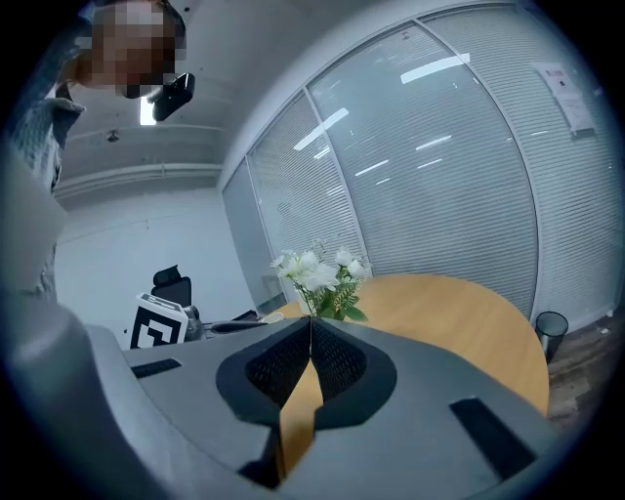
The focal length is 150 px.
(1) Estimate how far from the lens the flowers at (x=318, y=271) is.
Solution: ~0.25 meters
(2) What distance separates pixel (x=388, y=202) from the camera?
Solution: ~0.80 meters
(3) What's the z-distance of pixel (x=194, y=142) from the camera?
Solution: ~1.80 meters
